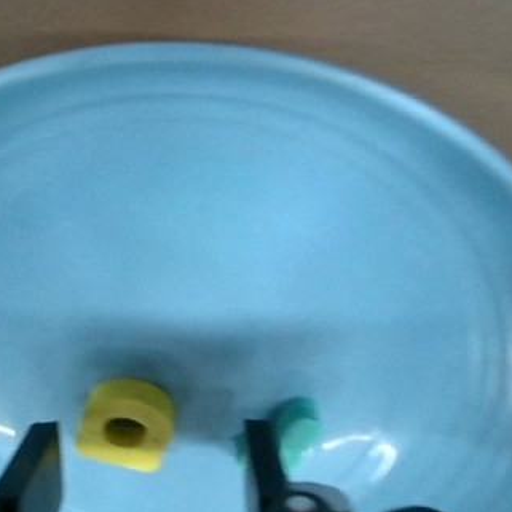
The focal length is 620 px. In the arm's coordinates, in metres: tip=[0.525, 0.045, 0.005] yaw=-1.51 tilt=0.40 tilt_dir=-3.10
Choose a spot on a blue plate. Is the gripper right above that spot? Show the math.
Blue plate: pixel (241, 228)
Spot straight below the gripper: (152, 454)
Offset right in the image ≈ 0.023 m
Offset up in the image ≈ 0.063 m
Image right, in the arm's axes = (cos(yaw), sin(yaw)) = (cos(-1.51), sin(-1.51)) = (0.061, -0.998)
Image up, in the arm's axes = (-sin(yaw), cos(yaw)) = (0.998, 0.061)
Move = offset right * image right + offset up * image up = 0.023 * (0.061, -0.998) + 0.063 * (0.998, 0.061) = (0.064, -0.019) m
Target = tip + move = (0.525, 0.045) + (0.064, -0.019) = (0.589, 0.026) m
Distance to move = sqrt(0.064^2 + (-0.019)^2) = 0.067 m
Lined up (within 0.02 m)? 0.067 >= 0.02, so no
